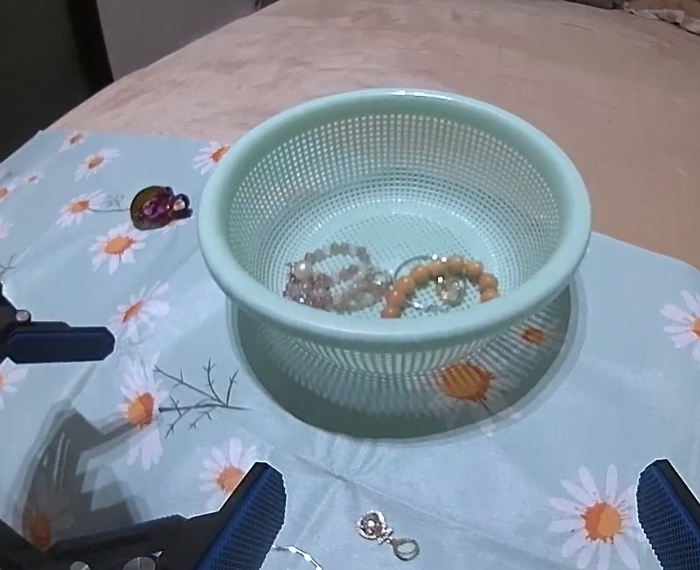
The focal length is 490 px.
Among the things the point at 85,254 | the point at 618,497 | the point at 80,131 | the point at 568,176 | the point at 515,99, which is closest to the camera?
the point at 618,497

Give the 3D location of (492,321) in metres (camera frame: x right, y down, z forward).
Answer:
(0.055, 0.014, 0.184)

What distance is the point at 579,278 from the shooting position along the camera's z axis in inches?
11.13

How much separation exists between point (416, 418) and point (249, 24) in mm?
908

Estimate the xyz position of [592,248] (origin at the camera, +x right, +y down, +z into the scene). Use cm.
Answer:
(16.1, -2.7, 29.7)

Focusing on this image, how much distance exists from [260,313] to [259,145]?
0.439ft

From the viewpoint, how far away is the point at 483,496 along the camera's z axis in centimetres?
20.0

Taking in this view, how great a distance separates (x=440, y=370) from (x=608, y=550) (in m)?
0.128

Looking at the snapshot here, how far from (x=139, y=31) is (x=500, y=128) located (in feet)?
6.149

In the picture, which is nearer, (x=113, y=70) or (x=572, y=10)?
(x=572, y=10)

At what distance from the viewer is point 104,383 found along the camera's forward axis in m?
0.269

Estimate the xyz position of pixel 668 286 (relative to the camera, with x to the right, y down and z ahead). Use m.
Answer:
(0.203, -0.003, 0.265)

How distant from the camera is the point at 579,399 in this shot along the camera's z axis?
0.743 feet

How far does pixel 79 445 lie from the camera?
24.1cm

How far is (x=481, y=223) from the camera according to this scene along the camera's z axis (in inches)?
12.78

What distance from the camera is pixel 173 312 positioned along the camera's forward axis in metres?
0.297

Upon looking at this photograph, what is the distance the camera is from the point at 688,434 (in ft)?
0.642

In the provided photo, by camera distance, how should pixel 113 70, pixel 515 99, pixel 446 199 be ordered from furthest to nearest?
pixel 113 70, pixel 515 99, pixel 446 199

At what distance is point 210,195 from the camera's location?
250 mm

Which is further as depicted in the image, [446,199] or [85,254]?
[85,254]

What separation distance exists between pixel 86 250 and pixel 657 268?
442mm

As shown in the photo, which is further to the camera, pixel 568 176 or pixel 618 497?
pixel 568 176

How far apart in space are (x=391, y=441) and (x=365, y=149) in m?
0.203
